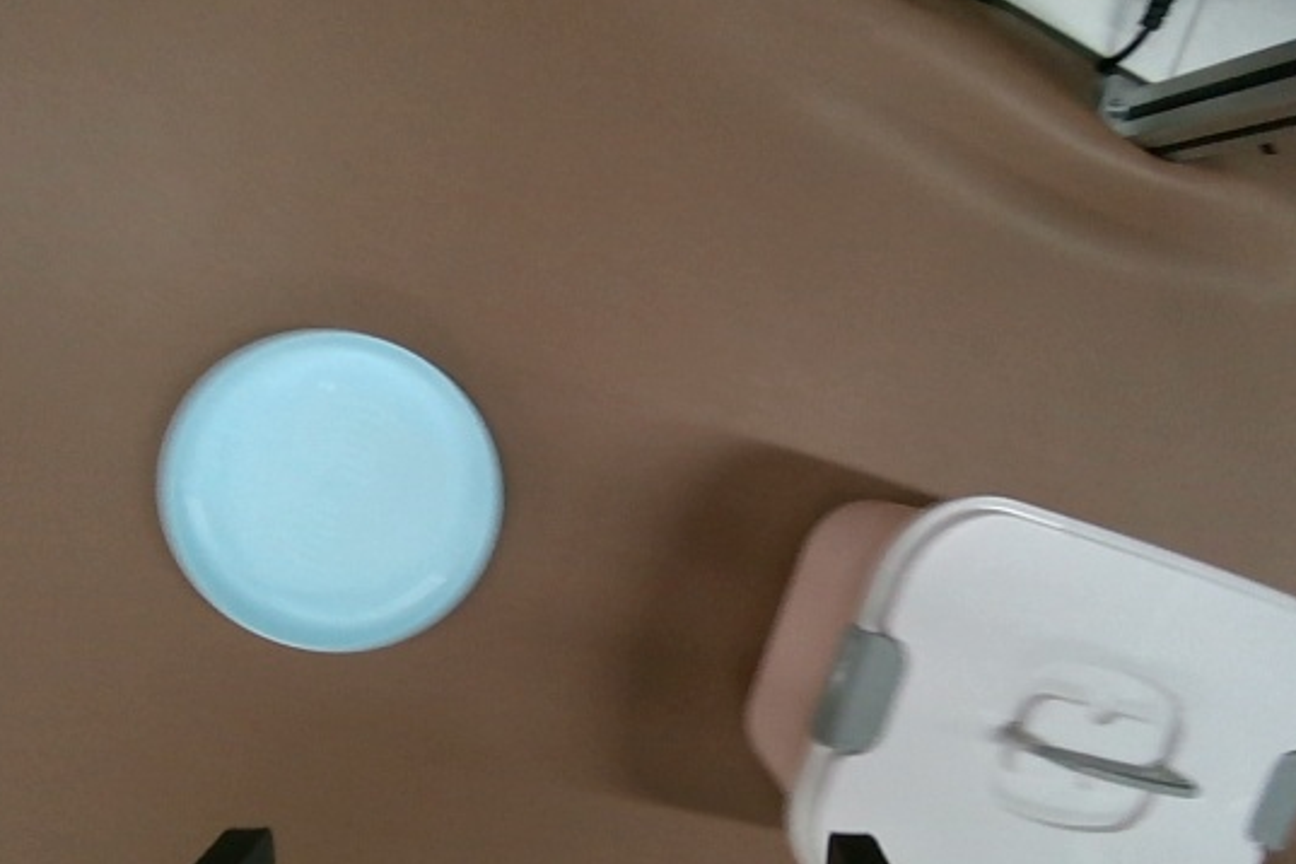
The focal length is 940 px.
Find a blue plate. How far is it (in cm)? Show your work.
Position in the image: (331, 488)
Edge pixels: (158, 492), (503, 492)
Size in the image = 503 − 158 = 345 px
Physical size ≈ 19.2 cm
Depth = focal length × physical size / size in the image = 940 × 19.2 / 345 = 52.3 cm
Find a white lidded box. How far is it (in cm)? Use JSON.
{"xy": [1060, 725], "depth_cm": 52.5}
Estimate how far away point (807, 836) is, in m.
0.500
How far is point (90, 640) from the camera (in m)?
0.538
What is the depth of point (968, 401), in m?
0.641
